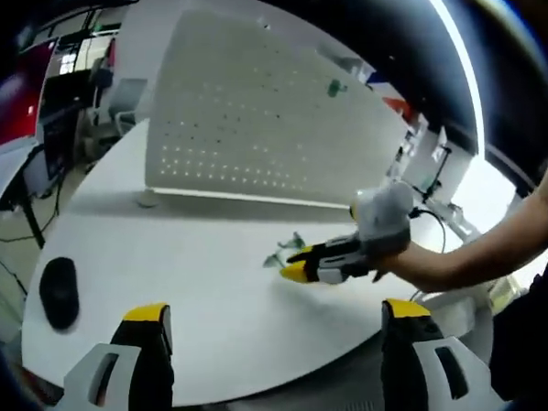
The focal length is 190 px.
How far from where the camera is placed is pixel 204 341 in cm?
16.8

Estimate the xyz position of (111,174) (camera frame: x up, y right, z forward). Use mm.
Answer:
(82, -397, 349)

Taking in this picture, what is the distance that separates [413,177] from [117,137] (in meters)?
5.629

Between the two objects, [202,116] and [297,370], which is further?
[202,116]

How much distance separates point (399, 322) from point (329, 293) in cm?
24.4

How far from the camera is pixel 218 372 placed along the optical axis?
142mm

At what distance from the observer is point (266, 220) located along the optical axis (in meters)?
0.415

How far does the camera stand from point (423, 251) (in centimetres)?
17.2

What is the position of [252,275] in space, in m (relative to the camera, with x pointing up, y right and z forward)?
(-0.105, -0.032, 0.277)

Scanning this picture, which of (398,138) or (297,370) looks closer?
(297,370)

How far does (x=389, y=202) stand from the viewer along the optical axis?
173 mm

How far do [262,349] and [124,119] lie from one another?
1.971 meters

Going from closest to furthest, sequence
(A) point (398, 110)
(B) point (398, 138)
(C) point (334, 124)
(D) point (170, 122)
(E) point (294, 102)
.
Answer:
(D) point (170, 122), (E) point (294, 102), (C) point (334, 124), (B) point (398, 138), (A) point (398, 110)

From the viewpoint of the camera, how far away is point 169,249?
25.9 cm

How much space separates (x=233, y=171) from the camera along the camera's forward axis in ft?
1.330

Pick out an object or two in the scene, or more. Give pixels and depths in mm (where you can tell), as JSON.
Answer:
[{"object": "green hook", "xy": [334, 87], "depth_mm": 364}, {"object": "black mouse", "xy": [59, 290]}, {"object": "white perforated mounting plate", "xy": [253, 127], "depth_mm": 364}, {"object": "hooks", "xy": [279, 256], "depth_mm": 332}]

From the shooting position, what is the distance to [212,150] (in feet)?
1.179

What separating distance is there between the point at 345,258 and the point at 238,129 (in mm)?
295
